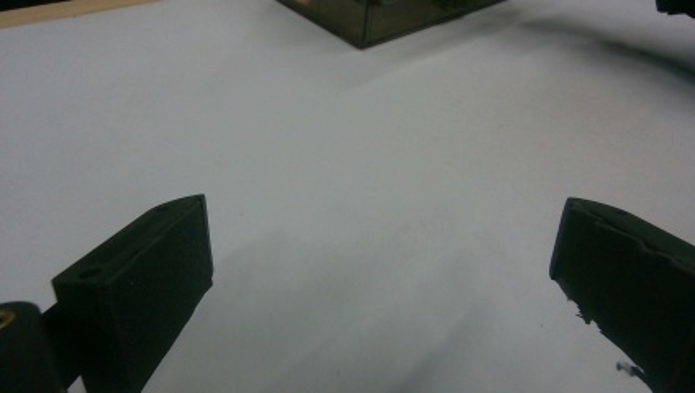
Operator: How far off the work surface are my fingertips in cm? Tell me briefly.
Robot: I'd estimate 5.0 centimetres.
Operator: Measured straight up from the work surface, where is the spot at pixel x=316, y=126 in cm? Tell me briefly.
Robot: Its height is 0.0 centimetres.
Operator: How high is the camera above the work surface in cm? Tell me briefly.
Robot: The camera is at 13.7 centimetres.
